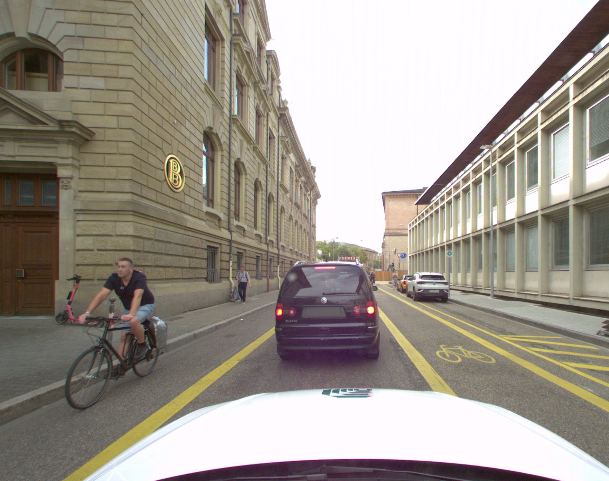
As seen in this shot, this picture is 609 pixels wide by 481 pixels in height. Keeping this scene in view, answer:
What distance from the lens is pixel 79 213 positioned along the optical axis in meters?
9.13

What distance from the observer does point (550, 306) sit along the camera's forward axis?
11.6 m

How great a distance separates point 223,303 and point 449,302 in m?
11.6

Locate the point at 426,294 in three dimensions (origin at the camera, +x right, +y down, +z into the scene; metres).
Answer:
(6.44, 2.79, 15.46)

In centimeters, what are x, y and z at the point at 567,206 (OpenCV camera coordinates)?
(1013, -134, 1091)

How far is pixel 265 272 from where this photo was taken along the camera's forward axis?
878 inches

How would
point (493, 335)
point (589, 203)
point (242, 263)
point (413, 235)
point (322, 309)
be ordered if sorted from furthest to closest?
1. point (413, 235)
2. point (242, 263)
3. point (589, 203)
4. point (493, 335)
5. point (322, 309)

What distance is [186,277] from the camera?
11.6m

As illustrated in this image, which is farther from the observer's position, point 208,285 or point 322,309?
point 208,285

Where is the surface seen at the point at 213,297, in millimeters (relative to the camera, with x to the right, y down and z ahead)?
(-3822, 2437, 13581)

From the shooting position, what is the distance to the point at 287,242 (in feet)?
101

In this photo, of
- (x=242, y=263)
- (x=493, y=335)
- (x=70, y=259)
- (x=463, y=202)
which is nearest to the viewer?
(x=493, y=335)

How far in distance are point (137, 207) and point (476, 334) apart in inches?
375

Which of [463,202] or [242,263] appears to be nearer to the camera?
[242,263]

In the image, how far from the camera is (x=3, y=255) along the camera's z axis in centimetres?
969

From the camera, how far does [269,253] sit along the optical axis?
77.7 ft

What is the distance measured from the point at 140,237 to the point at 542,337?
10970 mm

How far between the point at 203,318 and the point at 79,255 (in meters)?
3.58

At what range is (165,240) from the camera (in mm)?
10398

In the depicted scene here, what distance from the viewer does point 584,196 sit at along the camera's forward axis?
10.0m

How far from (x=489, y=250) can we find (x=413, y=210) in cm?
4650

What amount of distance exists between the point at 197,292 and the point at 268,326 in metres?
4.27

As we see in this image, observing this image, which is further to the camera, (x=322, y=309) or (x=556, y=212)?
(x=556, y=212)
